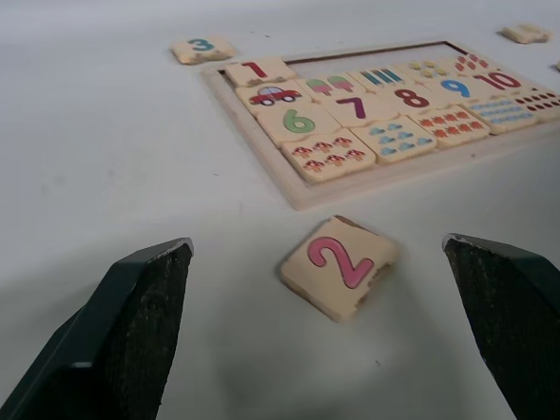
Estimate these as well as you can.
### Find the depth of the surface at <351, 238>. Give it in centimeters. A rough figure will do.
Around 13 cm.

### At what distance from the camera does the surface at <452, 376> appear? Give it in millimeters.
Maybe 104 mm.

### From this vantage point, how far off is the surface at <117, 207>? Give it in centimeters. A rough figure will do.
Somewhere near 14 cm.

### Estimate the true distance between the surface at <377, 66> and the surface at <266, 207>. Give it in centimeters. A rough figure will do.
That's roughly 15 cm.

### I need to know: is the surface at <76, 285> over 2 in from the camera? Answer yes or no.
Yes.

